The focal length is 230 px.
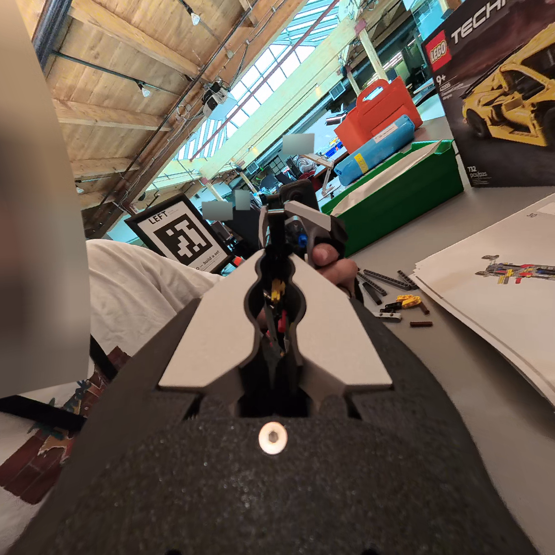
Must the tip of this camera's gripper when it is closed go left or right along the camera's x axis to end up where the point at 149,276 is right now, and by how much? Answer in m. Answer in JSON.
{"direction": "left", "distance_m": 0.236}

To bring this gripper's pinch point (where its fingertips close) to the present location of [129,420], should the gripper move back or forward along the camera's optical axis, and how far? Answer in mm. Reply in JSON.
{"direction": "back", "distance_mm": 96}

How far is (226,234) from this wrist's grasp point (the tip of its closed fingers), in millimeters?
3277

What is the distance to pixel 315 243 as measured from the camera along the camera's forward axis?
0.638ft

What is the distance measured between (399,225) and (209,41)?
17.298 feet

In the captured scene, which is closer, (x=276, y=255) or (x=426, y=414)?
(x=426, y=414)

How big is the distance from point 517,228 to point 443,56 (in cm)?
28.0

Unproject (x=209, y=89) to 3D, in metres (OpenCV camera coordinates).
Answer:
(-1.187, -3.287, 4.077)

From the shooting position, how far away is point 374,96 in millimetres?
1234

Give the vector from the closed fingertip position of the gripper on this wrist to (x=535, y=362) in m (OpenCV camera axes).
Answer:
(0.186, 0.076, 0.014)

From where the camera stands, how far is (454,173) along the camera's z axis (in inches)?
17.61

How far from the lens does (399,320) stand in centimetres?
31.3

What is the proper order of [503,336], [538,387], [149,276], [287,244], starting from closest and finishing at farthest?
1. [287,244]
2. [538,387]
3. [503,336]
4. [149,276]

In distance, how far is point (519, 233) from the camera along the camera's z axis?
0.978ft

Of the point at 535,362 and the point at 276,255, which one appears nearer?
the point at 276,255

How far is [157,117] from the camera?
15.279 ft

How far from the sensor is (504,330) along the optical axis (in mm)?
202

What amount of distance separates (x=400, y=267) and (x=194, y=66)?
5.323m

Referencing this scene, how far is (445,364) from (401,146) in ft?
3.949

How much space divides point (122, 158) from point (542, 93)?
245.09 inches

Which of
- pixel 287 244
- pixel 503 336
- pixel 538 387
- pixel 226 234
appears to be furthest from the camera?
pixel 226 234

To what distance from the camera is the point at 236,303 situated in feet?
0.304

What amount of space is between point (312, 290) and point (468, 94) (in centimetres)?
46.5

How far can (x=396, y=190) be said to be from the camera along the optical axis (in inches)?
18.54

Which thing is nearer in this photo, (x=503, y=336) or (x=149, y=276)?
(x=503, y=336)

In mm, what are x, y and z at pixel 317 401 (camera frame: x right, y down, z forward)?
(13, 39, 74)

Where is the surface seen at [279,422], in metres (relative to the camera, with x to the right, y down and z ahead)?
(0.000, 0.033, 0.053)
